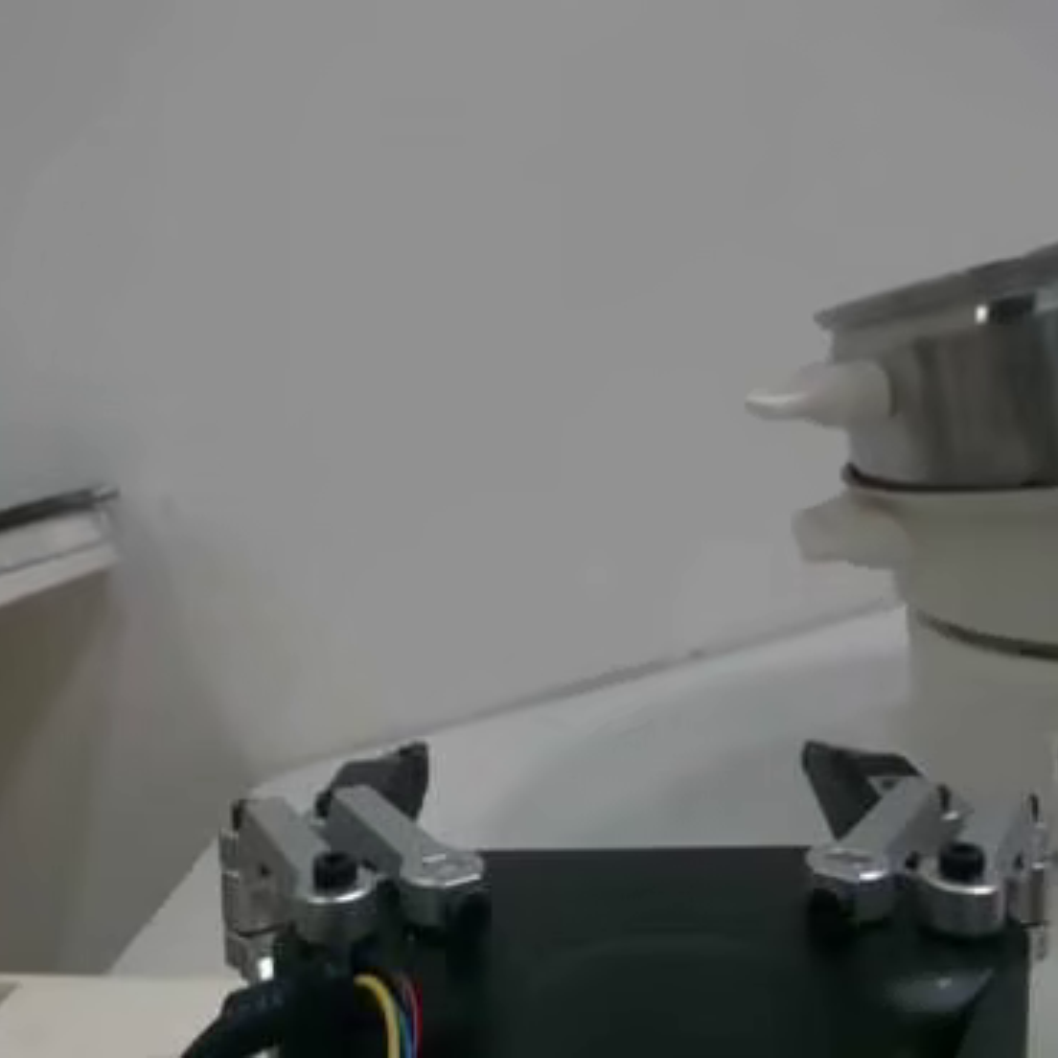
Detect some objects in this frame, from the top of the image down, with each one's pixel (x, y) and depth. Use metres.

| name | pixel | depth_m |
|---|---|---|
| white plastic object | [852, 392] | 0.339 |
| white plastic object | [849, 527] | 0.366 |

